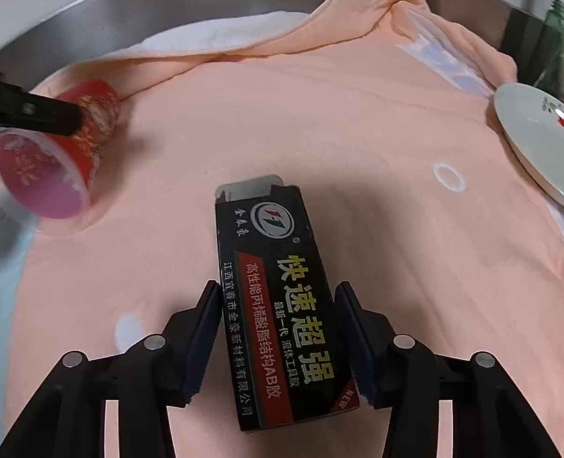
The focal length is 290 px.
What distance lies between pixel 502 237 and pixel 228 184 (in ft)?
0.606

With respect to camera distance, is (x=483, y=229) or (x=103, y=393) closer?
(x=103, y=393)

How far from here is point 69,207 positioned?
0.171m

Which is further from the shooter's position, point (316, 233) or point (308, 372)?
point (316, 233)

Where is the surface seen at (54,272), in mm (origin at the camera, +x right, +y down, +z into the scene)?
(-152, 31, 147)

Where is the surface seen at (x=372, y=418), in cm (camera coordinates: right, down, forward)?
(4.2, 8.8, 10.8)

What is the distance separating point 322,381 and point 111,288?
0.125m

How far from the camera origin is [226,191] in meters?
0.168

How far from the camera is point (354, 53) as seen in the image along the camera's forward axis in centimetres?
27.3

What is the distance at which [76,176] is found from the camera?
0.447 feet

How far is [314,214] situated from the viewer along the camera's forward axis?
16.5 centimetres

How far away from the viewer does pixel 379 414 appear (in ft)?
0.355

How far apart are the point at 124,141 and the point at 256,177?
12.3 centimetres

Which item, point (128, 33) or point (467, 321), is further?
point (128, 33)

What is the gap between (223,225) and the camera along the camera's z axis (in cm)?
13.5

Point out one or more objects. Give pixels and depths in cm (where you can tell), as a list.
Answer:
- big peach towel [324, 122]: 20.6 cm
- white plate [558, 150]
- smaller black box [282, 300]: 11.3 cm

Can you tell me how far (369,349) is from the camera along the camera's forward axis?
79 mm

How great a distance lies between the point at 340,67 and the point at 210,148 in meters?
0.160
